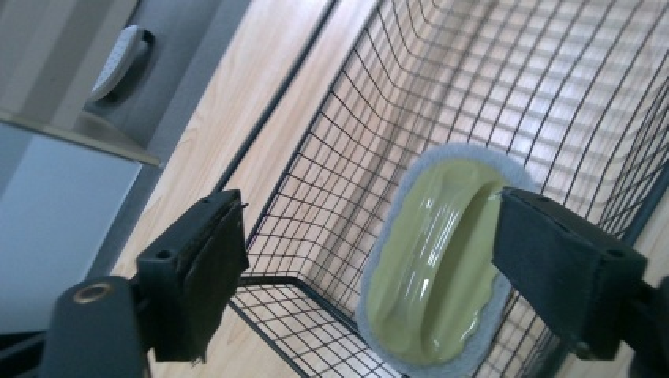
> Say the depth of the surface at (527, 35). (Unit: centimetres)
Close to 22 centimetres.
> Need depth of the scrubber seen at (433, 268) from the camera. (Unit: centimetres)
About 18 centimetres from the camera.
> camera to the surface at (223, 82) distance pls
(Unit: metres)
That's 0.36 metres.
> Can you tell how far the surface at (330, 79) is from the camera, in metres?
About 0.29 metres.
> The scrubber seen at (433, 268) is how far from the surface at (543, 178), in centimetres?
Roughly 9 centimetres in a straight line.
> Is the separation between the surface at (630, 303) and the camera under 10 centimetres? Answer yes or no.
Yes
